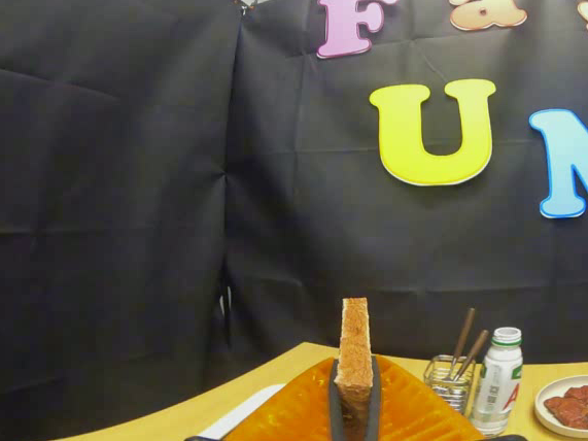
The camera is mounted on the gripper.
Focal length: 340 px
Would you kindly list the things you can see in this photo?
I can see colourful letter cut-outs on a black backdrop, orange gripper fingers holding a piece of bread, a bottle, a wire holder with brown sticks in it, and a plate of reddish-brown food on a table.
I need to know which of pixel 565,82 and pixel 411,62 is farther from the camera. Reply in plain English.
Pixel 411,62 is deeper.
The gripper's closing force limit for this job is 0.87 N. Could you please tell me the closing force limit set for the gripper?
0.87 N
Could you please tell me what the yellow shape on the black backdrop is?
It is a cut-out of the letter U.
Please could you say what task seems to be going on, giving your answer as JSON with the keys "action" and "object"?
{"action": "holding or moving with a gripper", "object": "piece of bread"}
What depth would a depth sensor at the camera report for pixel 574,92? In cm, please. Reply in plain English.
Looks like 54.7 cm.
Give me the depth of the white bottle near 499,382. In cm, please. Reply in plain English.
About 32.3 cm from the camera.
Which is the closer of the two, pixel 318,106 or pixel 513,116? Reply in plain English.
Pixel 513,116 is nearer the lens.
